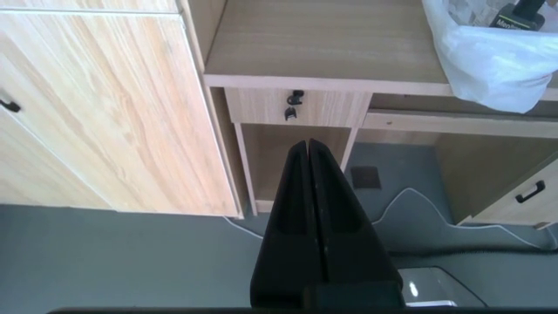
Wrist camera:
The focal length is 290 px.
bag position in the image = x=493, y=48
